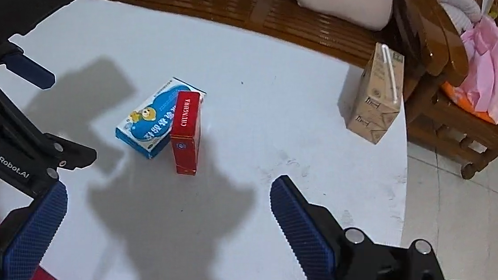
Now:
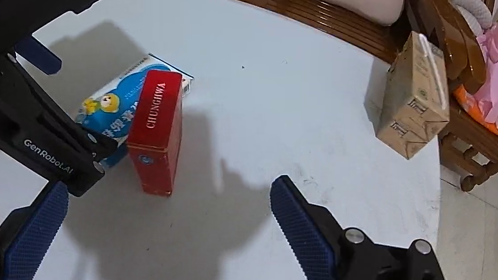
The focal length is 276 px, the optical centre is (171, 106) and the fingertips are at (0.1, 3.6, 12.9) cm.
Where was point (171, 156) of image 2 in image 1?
[196, 145]
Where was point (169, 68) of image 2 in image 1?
[189, 87]
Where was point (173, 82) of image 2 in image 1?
[194, 97]
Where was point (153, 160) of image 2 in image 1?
[186, 145]
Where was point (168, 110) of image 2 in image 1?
[193, 114]
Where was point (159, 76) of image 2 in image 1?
[186, 95]
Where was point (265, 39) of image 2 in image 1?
[258, 59]
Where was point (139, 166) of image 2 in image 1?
[176, 151]
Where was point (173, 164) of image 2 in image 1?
[196, 152]
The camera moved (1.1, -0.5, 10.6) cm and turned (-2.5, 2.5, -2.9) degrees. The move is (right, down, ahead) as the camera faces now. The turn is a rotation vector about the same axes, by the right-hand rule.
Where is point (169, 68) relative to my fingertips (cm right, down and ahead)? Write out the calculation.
In image 1: (189, 87)
Lens distortion: small
Without the rotation = (189, 87) rotated by (2.5, -2.5, 2.9) degrees = (178, 76)
Parallax in x = 178 - 169 = 9 px, too small to triangulate
Depth ~ 26.5 cm
Right of the camera ~ -0.2 cm
Down from the camera ~ -3.8 cm
From the fingertips = (right, down, depth) - fingertips = (-0.2, -3.8, 26.5) - (0.1, 3.6, 12.9) = (-0.3, -7.4, 13.6) cm
Between the fingers? no
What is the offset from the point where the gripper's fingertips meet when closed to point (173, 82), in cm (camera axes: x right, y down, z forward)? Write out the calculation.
In image 1: (194, 97)
Lens distortion: small
Without the rotation = (194, 97) rotated by (2.5, -2.5, 2.9) degrees = (183, 86)
Parallax in x = 183 - 173 = 10 px
Pixels from centre = 183 - 171 = 12 px
Depth = (focal length * move right - pixels from centre * move ahead) / parallax = (276 * 1.1 - 12 * 10.6) / 10 = (303.6 - 127.2) / 10 = 176.4 / 10 = 17.6 cm
Right of the camera = (x - centre x) * depth / focal length = (173 - 171) * 17.6 / 276 = 0.1 cm
Down from the camera = (y - centre y) * depth / focal length = (82 - 106) * 17.6 / 276 = -1.5 cm
From the fingertips = (right, down, depth) - fingertips = (0.1, -1.5, 17.6) - (0.1, 3.6, 12.9) = (0.0, -5.1, 4.7) cm
Between the fingers? no
